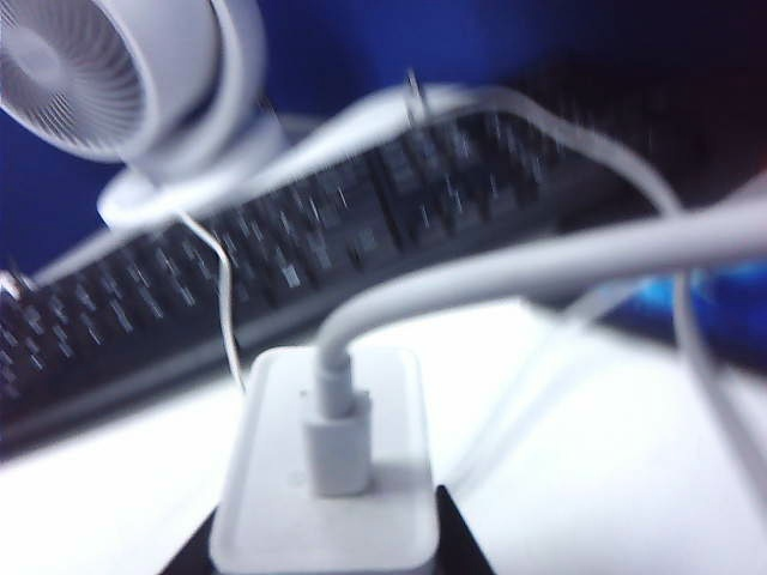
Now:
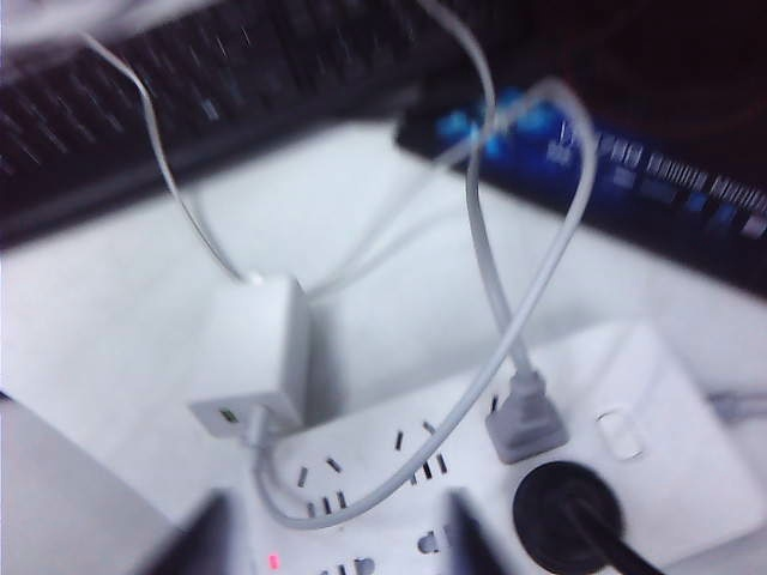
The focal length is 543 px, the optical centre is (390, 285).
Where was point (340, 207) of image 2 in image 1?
[450, 395]
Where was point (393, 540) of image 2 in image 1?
out of view
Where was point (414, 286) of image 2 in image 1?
[573, 533]
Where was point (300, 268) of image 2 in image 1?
hidden
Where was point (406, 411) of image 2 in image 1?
out of view
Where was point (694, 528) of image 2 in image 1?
out of view
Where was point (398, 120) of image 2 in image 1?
hidden
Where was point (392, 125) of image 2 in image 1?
hidden
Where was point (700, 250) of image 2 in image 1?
out of view
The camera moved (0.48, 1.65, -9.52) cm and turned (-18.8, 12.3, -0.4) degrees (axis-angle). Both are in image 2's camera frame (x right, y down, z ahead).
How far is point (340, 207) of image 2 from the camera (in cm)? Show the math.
Match in image 1: (450, 395)
Lens distortion: small
Without the rotation = (450, 395) rotated by (18.8, -12.3, 0.4) degrees = (332, 214)
Parallax in x = 332 - 340 = -8 px, too small to triangulate
Depth ~ 32.9 cm
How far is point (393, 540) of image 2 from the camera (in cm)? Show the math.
Match in image 1: out of view, so can't triangulate
Depth ~ 20.7 cm
